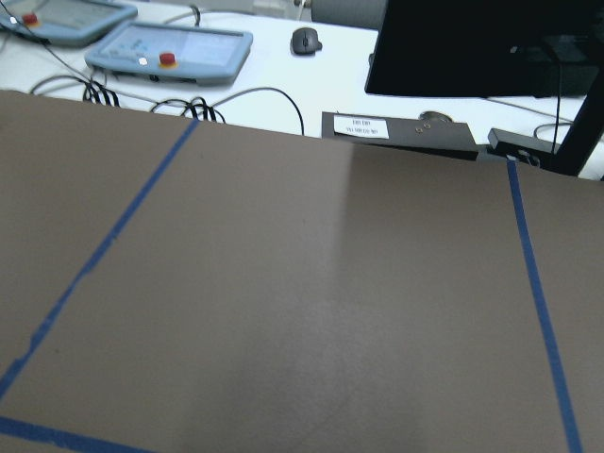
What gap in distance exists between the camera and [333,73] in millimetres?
928

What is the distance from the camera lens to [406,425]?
30.8cm

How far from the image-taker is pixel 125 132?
539mm

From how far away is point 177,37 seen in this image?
0.941m

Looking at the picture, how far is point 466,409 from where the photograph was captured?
31.8 cm

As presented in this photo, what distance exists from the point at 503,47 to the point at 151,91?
596 millimetres

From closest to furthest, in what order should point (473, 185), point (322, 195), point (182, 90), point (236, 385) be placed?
1. point (236, 385)
2. point (322, 195)
3. point (473, 185)
4. point (182, 90)

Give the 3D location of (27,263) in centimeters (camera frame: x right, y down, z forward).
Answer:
(-24.4, 3.4, 38.6)

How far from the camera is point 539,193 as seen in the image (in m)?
0.505

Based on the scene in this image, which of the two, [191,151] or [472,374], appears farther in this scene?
[191,151]

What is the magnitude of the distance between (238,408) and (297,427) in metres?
0.044

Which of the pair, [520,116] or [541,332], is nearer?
[541,332]

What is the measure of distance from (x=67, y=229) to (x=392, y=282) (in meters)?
0.311

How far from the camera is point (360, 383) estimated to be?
0.327 m

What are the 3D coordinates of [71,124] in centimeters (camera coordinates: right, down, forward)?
(-29.0, -12.6, 54.4)

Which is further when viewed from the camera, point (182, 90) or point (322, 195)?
point (182, 90)

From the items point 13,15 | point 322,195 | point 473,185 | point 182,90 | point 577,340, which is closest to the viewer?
point 577,340

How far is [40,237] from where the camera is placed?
1.341 ft

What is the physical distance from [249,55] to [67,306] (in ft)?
2.459

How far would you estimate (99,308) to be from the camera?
35.9cm

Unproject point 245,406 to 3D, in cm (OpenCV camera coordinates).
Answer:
(-4.1, 12.9, 31.0)

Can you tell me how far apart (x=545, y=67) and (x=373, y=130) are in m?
0.238

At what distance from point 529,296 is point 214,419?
292 millimetres
